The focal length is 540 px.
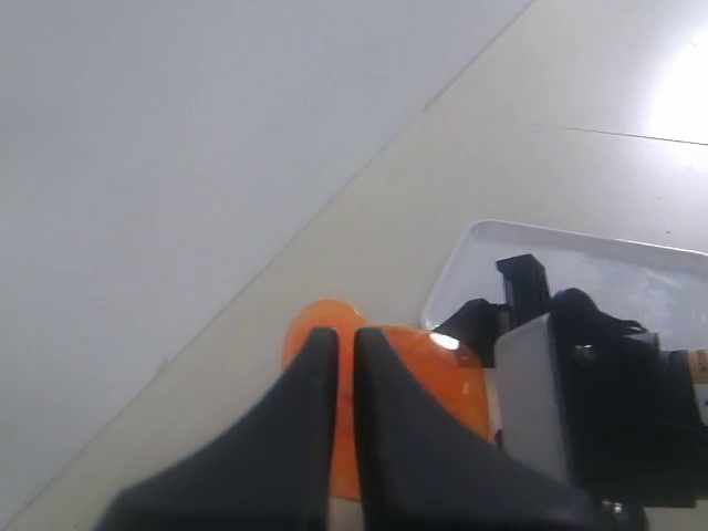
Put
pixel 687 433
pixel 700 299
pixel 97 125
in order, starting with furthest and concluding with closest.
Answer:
pixel 700 299
pixel 97 125
pixel 687 433

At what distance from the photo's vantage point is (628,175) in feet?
2.05

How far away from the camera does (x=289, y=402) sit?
0.08m

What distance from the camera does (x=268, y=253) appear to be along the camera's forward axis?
0.60m

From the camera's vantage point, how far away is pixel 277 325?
553 mm

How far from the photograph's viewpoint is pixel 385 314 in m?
0.53

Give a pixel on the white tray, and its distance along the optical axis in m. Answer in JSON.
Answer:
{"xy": [575, 254], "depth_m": 0.540}

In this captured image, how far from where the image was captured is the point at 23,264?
386mm

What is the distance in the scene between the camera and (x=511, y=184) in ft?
2.16

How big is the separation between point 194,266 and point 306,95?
0.725 feet

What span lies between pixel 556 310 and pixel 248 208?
424mm

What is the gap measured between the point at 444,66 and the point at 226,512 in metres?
0.86

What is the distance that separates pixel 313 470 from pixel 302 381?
0.088ft

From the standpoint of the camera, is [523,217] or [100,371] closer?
[100,371]

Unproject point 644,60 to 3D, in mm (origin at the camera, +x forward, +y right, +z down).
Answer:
(835, 444, -274)

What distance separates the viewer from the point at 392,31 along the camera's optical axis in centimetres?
69.9

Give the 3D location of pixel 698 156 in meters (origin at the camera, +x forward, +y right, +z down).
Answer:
(0.624, 0.394, -0.096)

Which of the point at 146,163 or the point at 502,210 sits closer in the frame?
the point at 146,163
